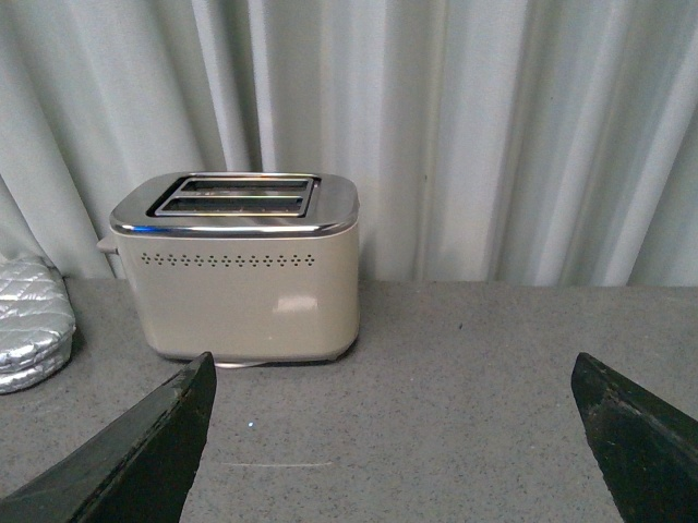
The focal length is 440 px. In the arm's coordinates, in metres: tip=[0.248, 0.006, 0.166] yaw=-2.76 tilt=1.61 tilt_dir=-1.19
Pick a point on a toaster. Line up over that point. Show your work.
Toaster: pixel (241, 260)
Where the gripper would land: below the picture
Gap right in the picture ≈ -0.117 m
Gap up in the picture ≈ 0.296 m
Picture right, in the arm's axes = (cos(yaw), sin(yaw)) = (cos(-2.76), sin(-2.76)) = (-0.928, -0.372)
Picture up, in the arm's axes = (-sin(yaw), cos(yaw)) = (0.372, -0.928)
Move = gap right × picture right + gap up × picture up = -0.117 × (-0.928, -0.372) + 0.296 × (0.372, -0.928) = (0.219, -0.231) m
New position = tip + move = (0.248, 0.006) + (0.219, -0.231) = (0.467, -0.225) m
Length of the move = √(0.219² + (-0.231)²) = 0.318 m
Lined up before the move (within 0.02 m)? 0.318 ≥ 0.02, so no
